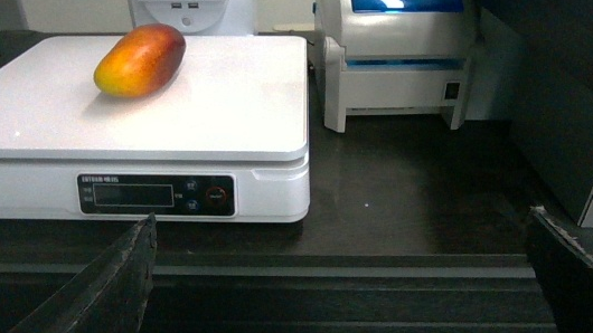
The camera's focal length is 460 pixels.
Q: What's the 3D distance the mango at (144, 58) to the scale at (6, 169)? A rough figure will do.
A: 15 cm.
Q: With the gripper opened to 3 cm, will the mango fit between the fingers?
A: No.
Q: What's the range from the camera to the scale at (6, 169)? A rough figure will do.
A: 37 cm.
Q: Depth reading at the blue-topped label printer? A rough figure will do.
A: 49 cm.
